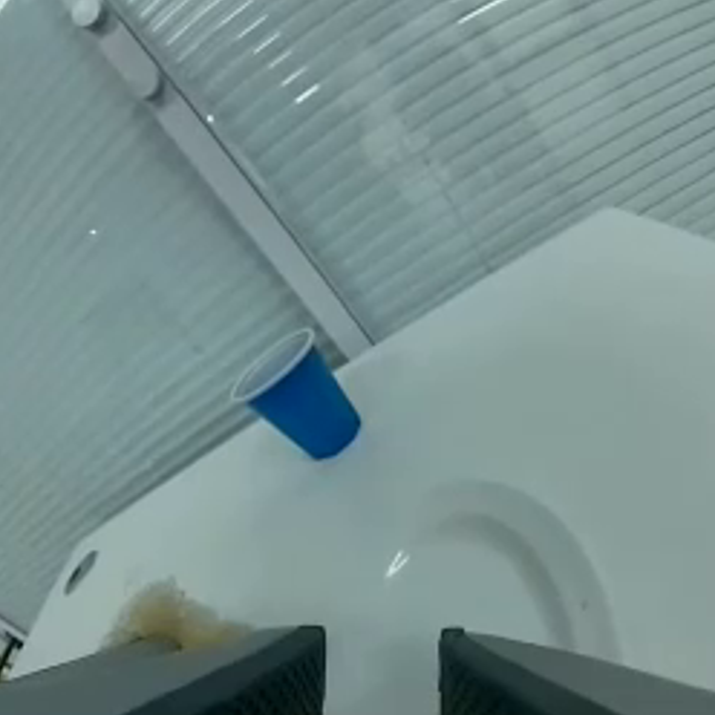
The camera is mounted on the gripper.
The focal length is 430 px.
How wide is the blue cup, for grasping purposes? Roughly is fine. 0.05 metres
Estimate the camera's range to the sponge. Roughly is fine. 0.18 metres
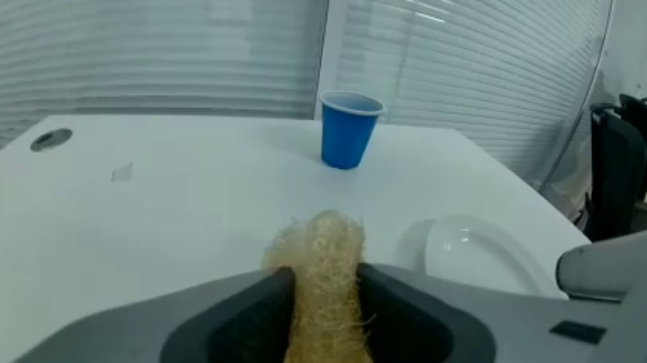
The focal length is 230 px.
Estimate the camera's range to the tan loofah sponge. Roughly is fine. 0.09 metres
